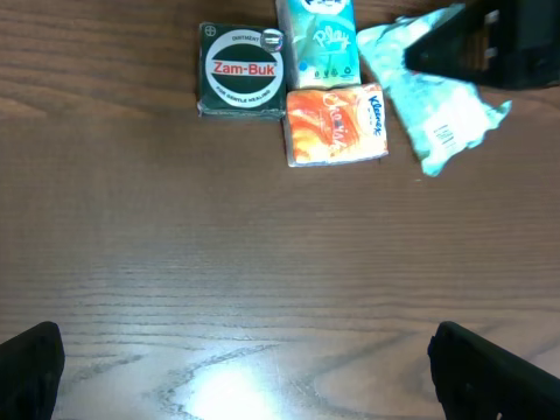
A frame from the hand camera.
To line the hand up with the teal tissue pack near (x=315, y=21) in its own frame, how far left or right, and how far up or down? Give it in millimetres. The alignment correction needed for the teal tissue pack near (x=315, y=21) in the end effector's frame is 51 millimetres to the right and 75 millimetres up.
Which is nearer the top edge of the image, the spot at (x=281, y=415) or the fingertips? The fingertips are closer to the top edge than the spot at (x=281, y=415).
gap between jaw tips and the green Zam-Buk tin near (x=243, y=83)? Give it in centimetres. Around 21.4 centimetres to the green Zam-Buk tin near (x=243, y=83).
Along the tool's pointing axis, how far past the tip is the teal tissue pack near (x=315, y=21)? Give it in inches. 9.0 inches in the pointing direction.
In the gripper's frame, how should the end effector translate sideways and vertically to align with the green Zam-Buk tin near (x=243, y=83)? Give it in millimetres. In the gripper's frame, pointing the fingers straight at the green Zam-Buk tin near (x=243, y=83) calls for a shift of 1 millimetre to the left and 35 millimetres up.
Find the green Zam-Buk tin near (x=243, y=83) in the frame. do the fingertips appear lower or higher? In the frame, the fingertips appear lower than the green Zam-Buk tin near (x=243, y=83).
